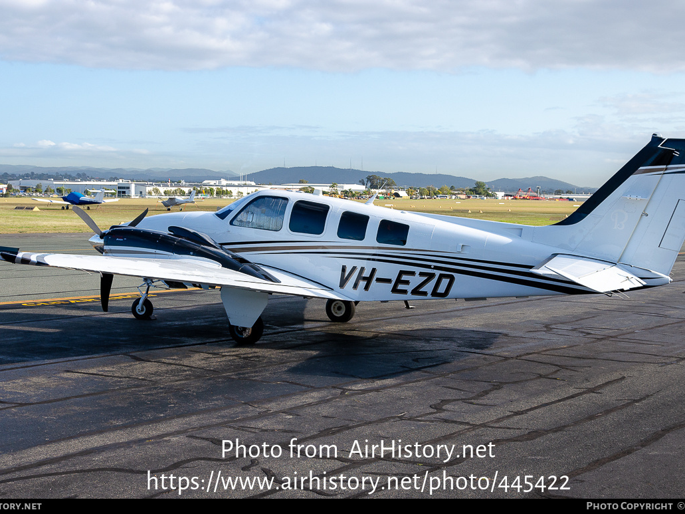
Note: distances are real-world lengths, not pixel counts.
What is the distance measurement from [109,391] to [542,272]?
681cm

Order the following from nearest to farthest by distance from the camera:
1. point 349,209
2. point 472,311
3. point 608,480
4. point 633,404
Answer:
point 608,480 → point 633,404 → point 349,209 → point 472,311

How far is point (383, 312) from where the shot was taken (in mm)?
16041

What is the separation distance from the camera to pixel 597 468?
246 inches

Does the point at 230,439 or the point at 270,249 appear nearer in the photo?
the point at 230,439

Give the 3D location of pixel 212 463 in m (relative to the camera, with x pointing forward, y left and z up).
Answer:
(6.34, 1.30, -2.07)

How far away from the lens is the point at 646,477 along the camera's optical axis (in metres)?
6.02

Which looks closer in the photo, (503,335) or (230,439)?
(230,439)

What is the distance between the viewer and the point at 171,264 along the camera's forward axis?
12.0 m

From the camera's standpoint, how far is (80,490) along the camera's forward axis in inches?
223

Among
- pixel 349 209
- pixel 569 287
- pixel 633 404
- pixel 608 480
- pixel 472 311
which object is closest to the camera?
pixel 608 480

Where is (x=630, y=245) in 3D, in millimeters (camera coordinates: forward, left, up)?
(11218, -5196, 215)

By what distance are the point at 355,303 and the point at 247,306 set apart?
3.71 m

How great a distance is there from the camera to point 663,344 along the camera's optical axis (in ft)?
41.2

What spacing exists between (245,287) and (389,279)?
9.19ft

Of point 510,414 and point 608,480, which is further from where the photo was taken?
point 510,414

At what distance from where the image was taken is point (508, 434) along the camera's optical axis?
23.7ft

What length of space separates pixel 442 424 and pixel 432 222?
559cm

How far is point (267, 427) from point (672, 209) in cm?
807

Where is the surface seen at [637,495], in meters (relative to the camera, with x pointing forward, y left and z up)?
(5.60, -2.65, -2.15)

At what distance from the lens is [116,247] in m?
13.1

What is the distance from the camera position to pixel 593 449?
676cm

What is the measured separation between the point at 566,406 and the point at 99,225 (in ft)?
142
